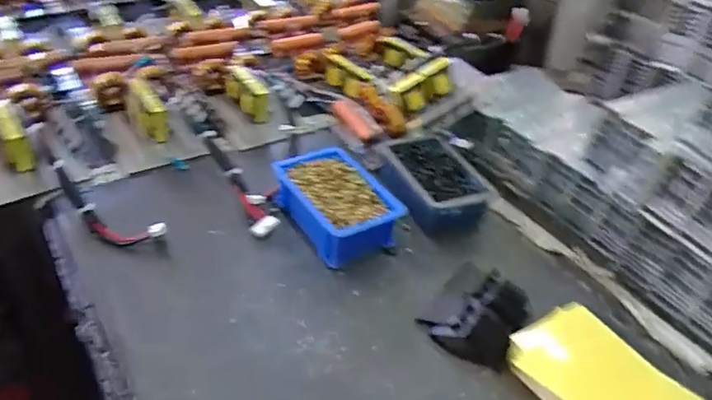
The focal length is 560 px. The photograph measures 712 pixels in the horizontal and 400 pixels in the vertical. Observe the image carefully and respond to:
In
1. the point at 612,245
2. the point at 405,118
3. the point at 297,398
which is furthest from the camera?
the point at 405,118

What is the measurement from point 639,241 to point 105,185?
652mm

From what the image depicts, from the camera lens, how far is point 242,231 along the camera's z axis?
636 millimetres

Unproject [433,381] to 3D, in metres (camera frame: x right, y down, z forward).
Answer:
(0.071, 0.168, 0.515)

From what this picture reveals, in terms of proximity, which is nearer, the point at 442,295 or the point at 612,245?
the point at 442,295

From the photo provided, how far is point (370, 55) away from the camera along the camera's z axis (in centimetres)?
99.5

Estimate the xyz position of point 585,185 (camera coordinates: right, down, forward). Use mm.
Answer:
(281, -18, 683)

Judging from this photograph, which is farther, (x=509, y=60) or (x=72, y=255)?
(x=509, y=60)

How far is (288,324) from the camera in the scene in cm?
54.9

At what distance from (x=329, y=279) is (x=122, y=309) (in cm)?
20.9

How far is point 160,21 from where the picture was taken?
3.409 feet

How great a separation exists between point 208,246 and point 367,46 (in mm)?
519

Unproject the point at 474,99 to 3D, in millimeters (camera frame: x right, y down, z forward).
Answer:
(159, -136, 752)

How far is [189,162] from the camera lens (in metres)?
0.73

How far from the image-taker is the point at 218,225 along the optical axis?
2.104ft

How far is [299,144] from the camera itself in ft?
2.62

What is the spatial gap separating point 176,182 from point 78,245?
5.45 inches

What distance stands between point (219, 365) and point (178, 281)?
11.9 cm

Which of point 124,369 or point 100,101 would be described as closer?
point 124,369

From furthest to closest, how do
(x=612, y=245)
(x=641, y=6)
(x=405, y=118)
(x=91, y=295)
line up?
(x=641, y=6) → (x=405, y=118) → (x=612, y=245) → (x=91, y=295)

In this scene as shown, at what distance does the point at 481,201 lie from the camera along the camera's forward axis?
663mm

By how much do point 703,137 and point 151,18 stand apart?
950mm

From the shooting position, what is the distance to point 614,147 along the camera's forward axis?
63.8cm
